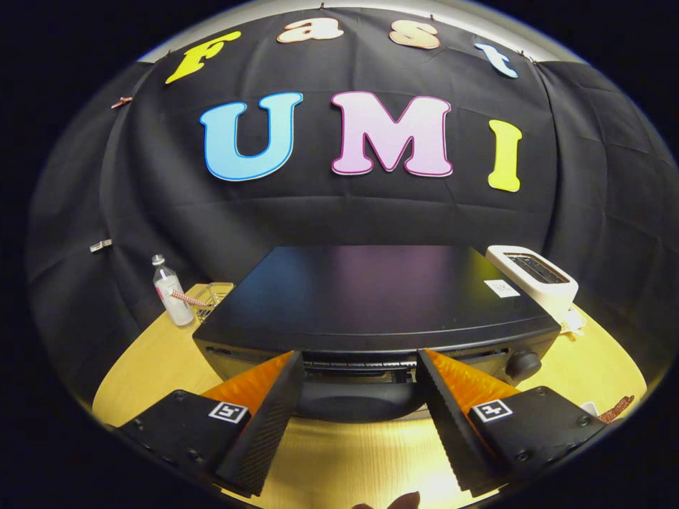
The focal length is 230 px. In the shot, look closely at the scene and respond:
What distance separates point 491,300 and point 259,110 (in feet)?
2.395

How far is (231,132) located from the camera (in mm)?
531

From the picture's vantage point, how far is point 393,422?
0.203m

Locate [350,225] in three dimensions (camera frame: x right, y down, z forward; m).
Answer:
(0.030, -0.094, 0.642)

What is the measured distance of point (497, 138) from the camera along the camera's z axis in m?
0.536

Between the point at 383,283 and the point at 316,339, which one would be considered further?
the point at 383,283

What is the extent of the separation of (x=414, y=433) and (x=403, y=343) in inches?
7.22

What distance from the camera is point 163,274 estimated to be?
1.189 ft

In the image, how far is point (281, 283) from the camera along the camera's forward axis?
23.3 cm

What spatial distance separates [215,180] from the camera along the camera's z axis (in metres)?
0.581

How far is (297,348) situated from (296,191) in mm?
543

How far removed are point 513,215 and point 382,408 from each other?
831 millimetres

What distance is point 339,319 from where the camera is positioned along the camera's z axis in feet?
0.564

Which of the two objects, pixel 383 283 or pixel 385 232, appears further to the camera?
pixel 385 232

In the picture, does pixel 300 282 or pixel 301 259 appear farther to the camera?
pixel 301 259

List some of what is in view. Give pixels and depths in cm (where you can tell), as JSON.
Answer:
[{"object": "white slot toaster", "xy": [532, 279], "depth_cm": 26.5}, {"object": "control knob", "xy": [523, 364], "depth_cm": 12.7}, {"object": "wooden table", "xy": [353, 460]}, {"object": "black toaster oven", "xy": [366, 296], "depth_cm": 20.2}, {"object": "clear bottle", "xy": [171, 293]}, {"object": "small wire basket", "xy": [216, 295]}]

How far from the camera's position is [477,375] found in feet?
0.287

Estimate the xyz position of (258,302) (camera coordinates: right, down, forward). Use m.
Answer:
(-0.075, 0.050, 0.199)
